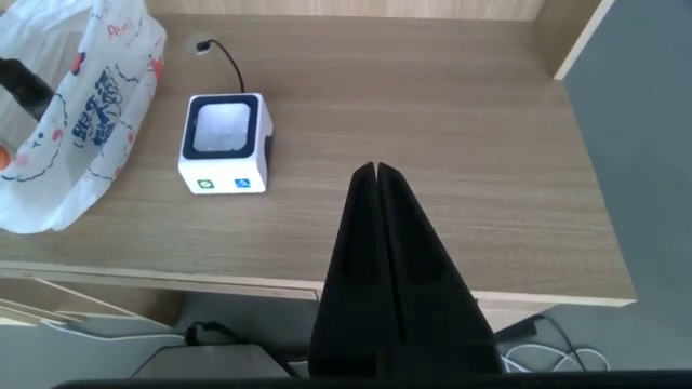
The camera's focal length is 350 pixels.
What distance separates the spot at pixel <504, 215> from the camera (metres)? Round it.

0.42

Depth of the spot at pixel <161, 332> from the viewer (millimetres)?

1022

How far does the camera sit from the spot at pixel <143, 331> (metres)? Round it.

1.02

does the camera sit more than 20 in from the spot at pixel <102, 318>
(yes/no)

yes

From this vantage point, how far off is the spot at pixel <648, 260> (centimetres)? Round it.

115

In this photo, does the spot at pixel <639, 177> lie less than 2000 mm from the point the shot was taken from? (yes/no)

yes

